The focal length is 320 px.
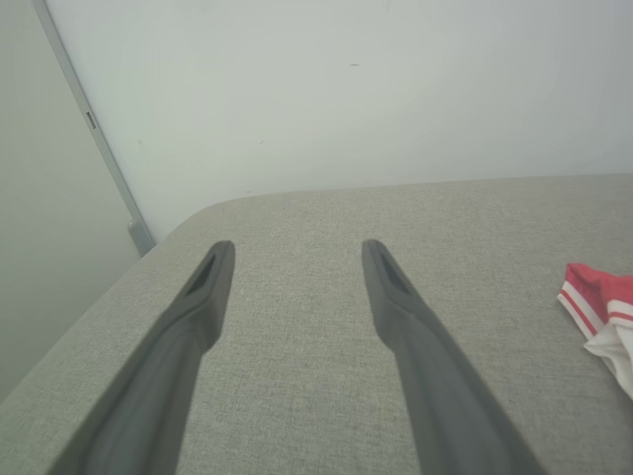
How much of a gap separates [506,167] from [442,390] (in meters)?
0.64

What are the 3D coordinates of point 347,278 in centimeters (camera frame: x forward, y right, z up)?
(30.1, 3.0, -3.8)

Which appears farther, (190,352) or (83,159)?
(83,159)

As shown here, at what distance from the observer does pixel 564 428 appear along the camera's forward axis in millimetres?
174

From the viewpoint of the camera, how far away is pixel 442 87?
1.770ft

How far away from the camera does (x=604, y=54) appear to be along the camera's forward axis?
0.46 m

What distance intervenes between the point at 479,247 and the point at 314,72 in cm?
43.8

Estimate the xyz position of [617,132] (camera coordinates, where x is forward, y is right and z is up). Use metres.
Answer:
(0.516, 0.504, 0.175)

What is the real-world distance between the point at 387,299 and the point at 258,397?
17.8 cm

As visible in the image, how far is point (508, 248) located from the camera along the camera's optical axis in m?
0.30

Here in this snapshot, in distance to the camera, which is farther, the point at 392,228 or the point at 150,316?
the point at 392,228

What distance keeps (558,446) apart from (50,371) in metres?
0.39

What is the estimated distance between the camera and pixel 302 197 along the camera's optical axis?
494 mm

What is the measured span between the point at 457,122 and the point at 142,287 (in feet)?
1.83

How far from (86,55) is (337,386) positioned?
0.82 m

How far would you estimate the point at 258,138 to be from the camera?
668 millimetres

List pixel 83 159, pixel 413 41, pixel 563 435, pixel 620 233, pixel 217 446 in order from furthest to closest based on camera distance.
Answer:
pixel 83 159 → pixel 413 41 → pixel 620 233 → pixel 217 446 → pixel 563 435

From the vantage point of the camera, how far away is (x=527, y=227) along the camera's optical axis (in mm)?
319

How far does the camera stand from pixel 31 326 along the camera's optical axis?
0.61 meters

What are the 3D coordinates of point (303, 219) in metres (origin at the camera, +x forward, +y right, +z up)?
(0.425, -0.016, 0.024)

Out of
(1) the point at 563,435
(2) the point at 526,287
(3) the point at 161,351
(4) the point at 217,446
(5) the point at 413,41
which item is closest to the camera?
(3) the point at 161,351

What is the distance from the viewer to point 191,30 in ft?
1.89

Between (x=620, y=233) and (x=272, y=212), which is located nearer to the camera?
(x=620, y=233)
